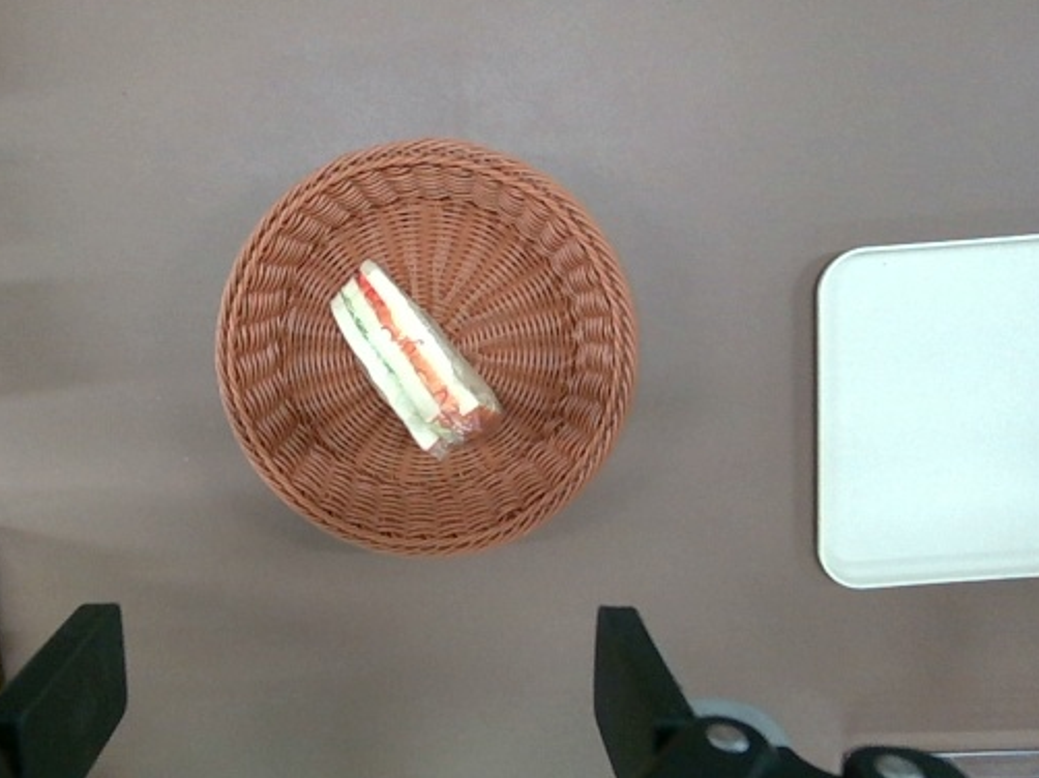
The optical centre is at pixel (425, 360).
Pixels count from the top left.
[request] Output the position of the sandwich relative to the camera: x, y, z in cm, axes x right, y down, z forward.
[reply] (-1.0, -0.1, 52.1)
